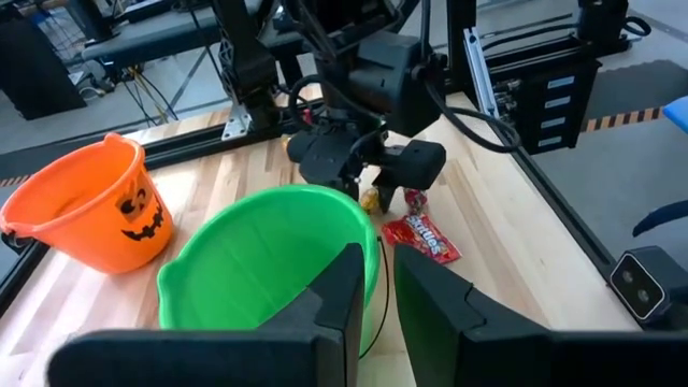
With the gripper not moving, is it right or left that the green basket seen at (259, 252) must go in the image to align with it?
[1] right
[2] left

1

The green basket seen at (259, 252) doesn't move. Which way, right or left, does the orange basket seen at (87, 205) need to travel in the image to reach it?
[1] left
[2] right

2

Judging by the picture, is the gripper right of the shiny red candy packet seen at (412, 230) or left of it?
[1] left
[2] right

1

Would 10cm of travel straight ahead put the fingertips short of the green basket seen at (259, 252)?
[1] Yes
[2] No

1

